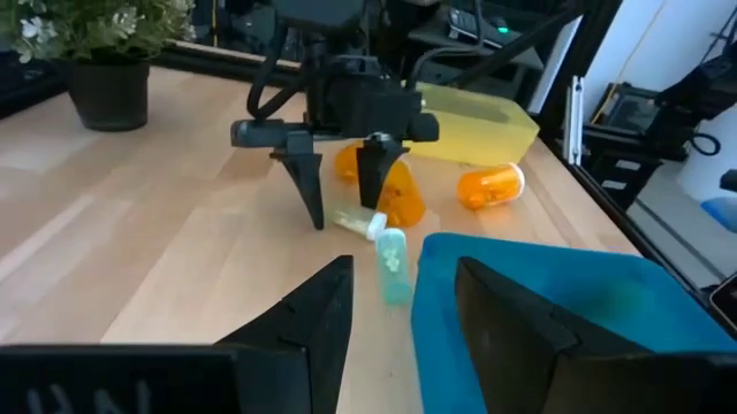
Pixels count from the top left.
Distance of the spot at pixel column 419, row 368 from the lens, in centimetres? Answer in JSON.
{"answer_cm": 24.1}

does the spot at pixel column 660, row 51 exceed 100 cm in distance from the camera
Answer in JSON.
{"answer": true}

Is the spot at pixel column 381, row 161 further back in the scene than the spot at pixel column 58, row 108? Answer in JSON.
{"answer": false}

